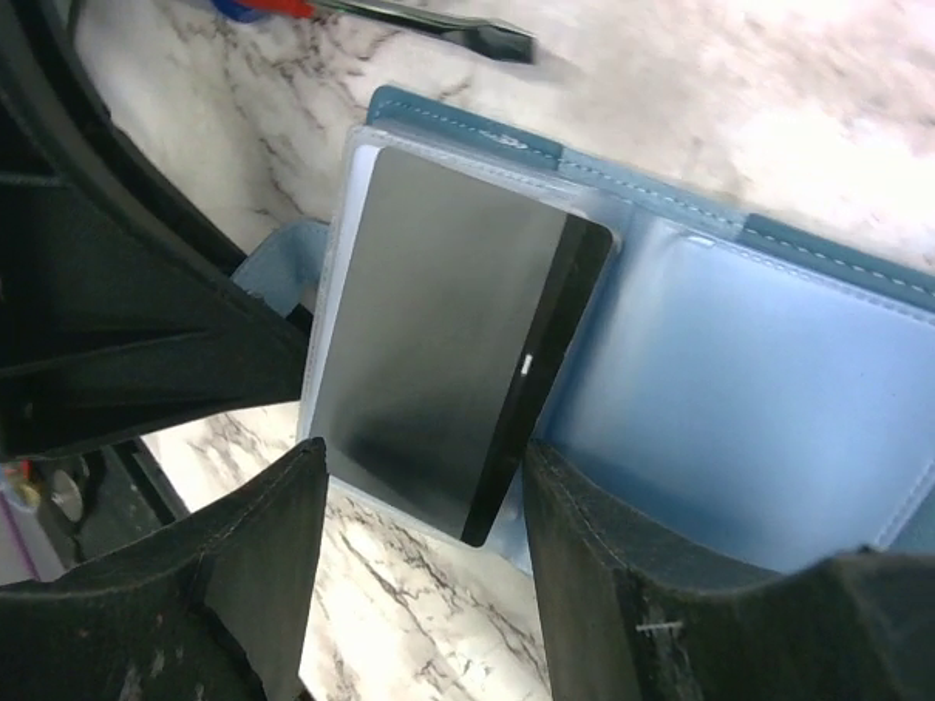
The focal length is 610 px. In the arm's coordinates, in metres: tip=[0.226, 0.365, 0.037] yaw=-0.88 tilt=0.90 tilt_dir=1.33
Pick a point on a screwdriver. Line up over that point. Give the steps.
Screwdriver: pixel (493, 39)
Going straight down, the gripper lands at: (423, 453)
Offset right in the picture ~ 0.015 m
Offset up in the picture ~ 0.094 m
Picture right, in the arm's axes = (cos(yaw), sin(yaw)) = (cos(-0.88), sin(-0.88)) = (0.637, -0.771)
Picture up, in the arm's axes = (-sin(yaw), cos(yaw)) = (0.771, 0.637)
Move = offset right * picture right + offset up * picture up = 0.015 * (0.637, -0.771) + 0.094 * (0.771, 0.637) = (0.082, 0.048) m
New position = tip + move = (0.226, 0.365) + (0.082, 0.048) = (0.308, 0.413) m
Length of the move = sqrt(0.082**2 + 0.048**2) = 0.095 m
Lined up before moving (within 0.02 m)? 0.095 >= 0.02, so no
